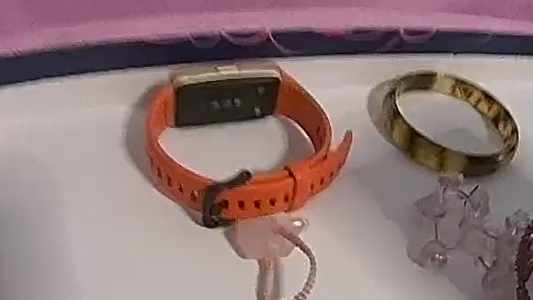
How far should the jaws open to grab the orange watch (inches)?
Close to 2.6 in.
